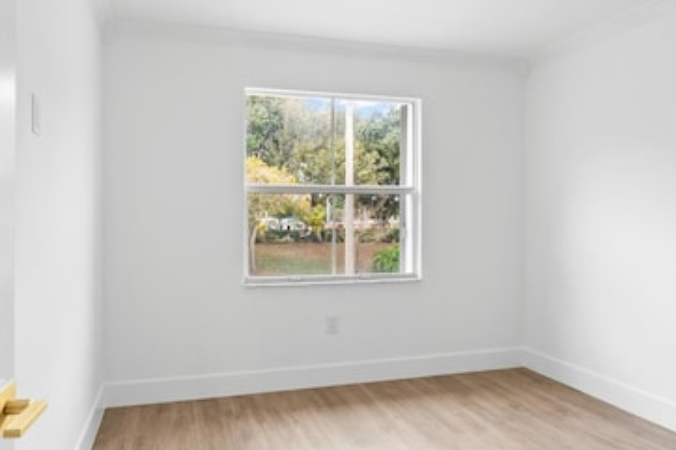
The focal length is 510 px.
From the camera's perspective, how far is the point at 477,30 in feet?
11.1

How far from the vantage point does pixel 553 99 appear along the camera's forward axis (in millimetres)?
3762

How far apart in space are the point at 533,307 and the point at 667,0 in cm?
216

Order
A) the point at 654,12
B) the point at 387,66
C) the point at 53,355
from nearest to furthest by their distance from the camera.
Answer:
the point at 53,355, the point at 654,12, the point at 387,66

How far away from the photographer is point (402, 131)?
12.7 feet

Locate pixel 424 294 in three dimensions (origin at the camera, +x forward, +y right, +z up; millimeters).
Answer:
(3771, 632, -513)

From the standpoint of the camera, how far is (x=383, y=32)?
336 centimetres

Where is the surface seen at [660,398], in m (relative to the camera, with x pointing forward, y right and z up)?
(2.95, 1.82, -0.99)

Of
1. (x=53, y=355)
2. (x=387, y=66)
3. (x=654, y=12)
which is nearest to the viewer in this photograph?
(x=53, y=355)

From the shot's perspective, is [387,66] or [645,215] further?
[387,66]

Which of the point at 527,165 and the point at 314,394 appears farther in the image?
the point at 527,165

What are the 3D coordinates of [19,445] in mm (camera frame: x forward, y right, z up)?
(1363, -889, -615)

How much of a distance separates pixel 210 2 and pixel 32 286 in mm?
1973

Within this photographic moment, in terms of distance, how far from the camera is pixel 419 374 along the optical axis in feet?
12.2

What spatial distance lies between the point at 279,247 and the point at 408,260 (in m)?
0.99

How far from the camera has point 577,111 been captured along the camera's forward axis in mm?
3544

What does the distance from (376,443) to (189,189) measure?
6.19 ft

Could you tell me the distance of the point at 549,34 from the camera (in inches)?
137

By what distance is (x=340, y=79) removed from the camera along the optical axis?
3567mm

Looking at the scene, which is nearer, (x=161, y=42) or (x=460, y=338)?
(x=161, y=42)

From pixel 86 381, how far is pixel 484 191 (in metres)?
2.99

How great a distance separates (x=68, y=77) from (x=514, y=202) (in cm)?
321

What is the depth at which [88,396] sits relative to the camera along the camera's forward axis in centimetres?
252
